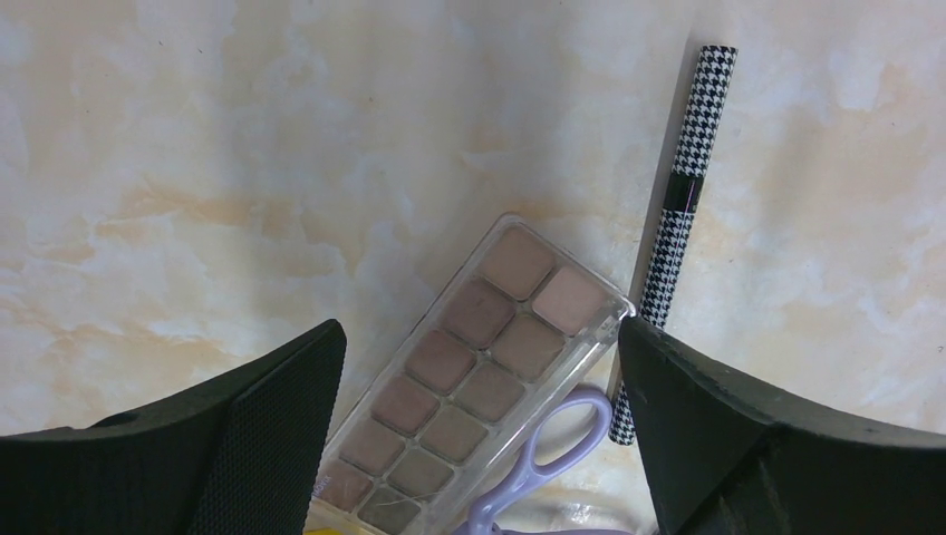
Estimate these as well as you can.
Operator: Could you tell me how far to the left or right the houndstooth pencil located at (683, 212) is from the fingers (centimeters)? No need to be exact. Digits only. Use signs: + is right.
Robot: +6
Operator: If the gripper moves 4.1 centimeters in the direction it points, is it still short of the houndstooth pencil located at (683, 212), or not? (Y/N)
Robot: N
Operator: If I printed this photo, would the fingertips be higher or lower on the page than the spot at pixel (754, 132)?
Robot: lower
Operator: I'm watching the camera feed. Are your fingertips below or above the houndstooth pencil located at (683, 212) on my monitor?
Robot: below
